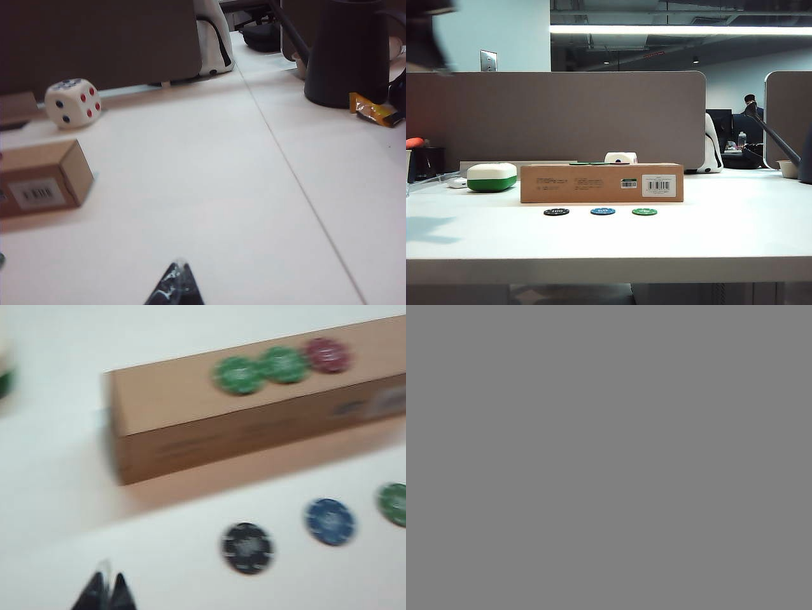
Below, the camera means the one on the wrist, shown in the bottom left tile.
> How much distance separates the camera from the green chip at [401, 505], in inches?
13.5 in
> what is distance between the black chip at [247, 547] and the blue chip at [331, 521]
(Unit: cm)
7.2 cm
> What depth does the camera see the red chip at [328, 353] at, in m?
0.344 m
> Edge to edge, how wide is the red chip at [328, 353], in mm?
39 mm
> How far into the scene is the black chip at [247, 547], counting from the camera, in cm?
31.7 cm
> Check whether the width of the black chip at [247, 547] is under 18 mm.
nope
